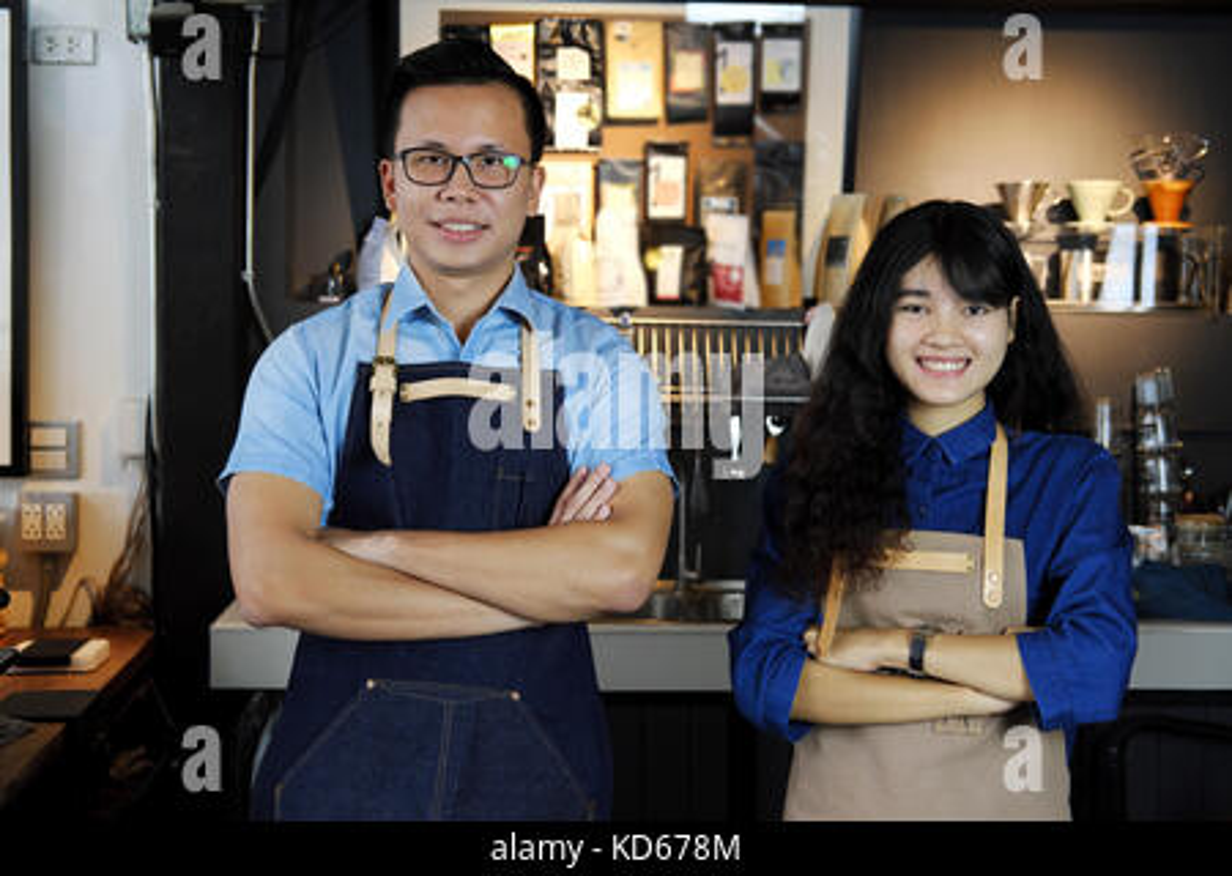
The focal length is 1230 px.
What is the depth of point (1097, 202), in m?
2.918
